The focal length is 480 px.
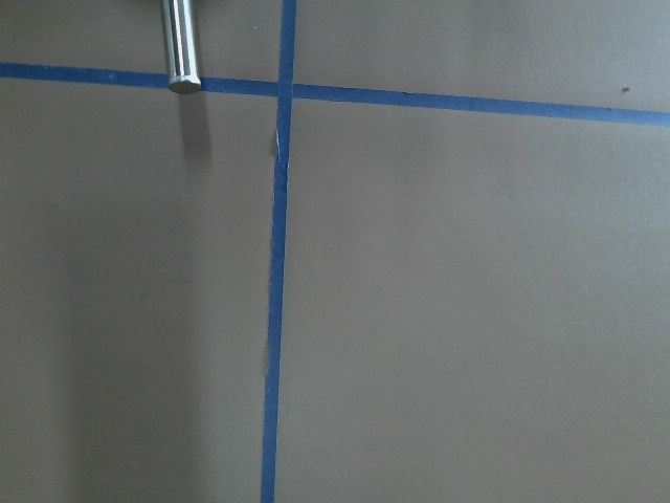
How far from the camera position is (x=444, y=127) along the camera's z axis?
0.35 m

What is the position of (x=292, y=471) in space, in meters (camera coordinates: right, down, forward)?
(-0.032, 0.160, 0.351)

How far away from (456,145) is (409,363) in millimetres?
163

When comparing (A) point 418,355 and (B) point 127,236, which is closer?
(B) point 127,236

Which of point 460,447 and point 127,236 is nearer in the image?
point 127,236

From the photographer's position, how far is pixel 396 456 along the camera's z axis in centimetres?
35.8

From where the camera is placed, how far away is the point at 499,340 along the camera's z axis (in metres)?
0.36

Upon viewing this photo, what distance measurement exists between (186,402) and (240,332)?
0.06 metres

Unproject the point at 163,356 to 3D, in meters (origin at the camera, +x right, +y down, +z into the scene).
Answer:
(-0.121, 0.075, 0.339)

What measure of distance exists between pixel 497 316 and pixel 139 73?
308 mm

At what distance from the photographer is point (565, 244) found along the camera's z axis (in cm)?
36.5

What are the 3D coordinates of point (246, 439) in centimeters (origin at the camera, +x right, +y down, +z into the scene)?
(-6.4, 13.6, 34.7)

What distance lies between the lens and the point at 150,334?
33.7cm

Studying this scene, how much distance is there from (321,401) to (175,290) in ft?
0.43

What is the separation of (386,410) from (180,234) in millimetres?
195

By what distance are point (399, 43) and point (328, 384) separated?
25.0 cm

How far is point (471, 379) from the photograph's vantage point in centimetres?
36.2

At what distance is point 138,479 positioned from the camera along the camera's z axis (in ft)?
1.12

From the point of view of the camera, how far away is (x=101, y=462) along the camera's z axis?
13.28 inches

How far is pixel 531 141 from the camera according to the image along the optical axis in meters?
0.36
